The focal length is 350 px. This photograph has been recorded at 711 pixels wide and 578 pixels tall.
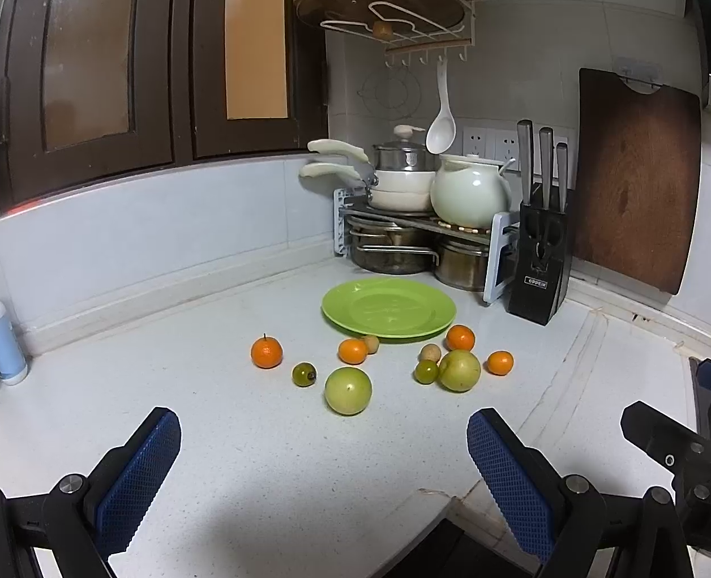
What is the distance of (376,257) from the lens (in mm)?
742

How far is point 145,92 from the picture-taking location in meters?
0.499

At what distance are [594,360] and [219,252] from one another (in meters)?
0.702

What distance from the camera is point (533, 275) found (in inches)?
21.42

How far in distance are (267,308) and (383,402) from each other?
30.0 cm

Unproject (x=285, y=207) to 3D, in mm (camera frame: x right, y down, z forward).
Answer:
(-150, -179, 736)

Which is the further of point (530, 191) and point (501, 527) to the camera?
point (530, 191)

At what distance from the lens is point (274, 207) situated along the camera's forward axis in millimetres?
716

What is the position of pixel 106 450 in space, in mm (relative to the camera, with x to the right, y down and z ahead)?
(-262, 169, 270)

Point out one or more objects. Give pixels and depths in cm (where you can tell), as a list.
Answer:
- pot rack [419,233]
- knife block [540,261]: 52.7 cm
- green plate [389,308]: 59.0 cm
- pale kettle [470,193]: 56.7 cm

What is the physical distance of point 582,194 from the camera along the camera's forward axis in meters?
0.563

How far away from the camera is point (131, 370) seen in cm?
40.5

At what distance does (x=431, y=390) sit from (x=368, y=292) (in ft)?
0.914

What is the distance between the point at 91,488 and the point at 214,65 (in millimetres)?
765

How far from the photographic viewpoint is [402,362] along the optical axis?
449 millimetres

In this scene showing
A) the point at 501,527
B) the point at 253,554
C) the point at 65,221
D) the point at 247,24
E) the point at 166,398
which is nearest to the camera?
the point at 253,554

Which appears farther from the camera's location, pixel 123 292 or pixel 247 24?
pixel 247 24

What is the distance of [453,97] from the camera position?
28.34 inches
